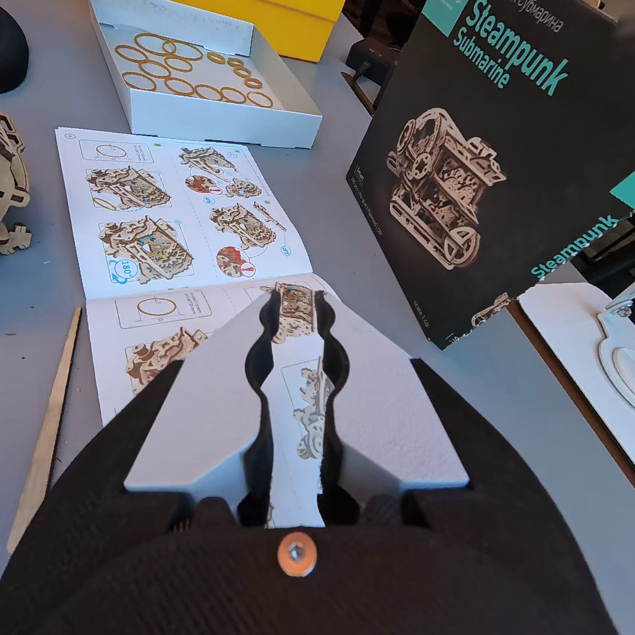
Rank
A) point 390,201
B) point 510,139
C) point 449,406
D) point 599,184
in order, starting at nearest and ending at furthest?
point 449,406
point 599,184
point 510,139
point 390,201

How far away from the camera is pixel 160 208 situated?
216 millimetres

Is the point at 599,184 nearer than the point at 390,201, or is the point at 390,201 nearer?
the point at 599,184

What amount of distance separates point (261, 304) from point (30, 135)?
23.1 centimetres

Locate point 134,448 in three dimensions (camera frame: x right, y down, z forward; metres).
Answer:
(-0.039, 0.028, 0.068)

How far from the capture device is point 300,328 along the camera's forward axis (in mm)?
196

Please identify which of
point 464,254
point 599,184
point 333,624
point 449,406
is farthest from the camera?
point 464,254

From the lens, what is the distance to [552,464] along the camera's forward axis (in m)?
0.23

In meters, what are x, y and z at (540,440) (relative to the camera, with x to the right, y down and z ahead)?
(0.154, 0.086, 0.238)

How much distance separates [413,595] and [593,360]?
35.7cm

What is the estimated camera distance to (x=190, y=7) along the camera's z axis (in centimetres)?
35.0

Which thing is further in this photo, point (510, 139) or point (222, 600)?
point (510, 139)

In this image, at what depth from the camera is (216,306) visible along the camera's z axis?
18.7cm

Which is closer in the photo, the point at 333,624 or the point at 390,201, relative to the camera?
the point at 333,624

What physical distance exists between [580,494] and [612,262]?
113.1 centimetres

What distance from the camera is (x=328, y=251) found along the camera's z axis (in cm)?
26.6

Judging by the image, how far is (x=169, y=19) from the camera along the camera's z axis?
35.0 cm

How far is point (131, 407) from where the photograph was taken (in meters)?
0.08

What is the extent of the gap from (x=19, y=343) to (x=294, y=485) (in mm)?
143

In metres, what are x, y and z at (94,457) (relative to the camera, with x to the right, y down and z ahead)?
(-0.046, 0.029, 0.066)

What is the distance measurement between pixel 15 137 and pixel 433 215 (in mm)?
252

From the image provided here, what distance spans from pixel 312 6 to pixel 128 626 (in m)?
0.57

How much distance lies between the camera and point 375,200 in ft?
0.97
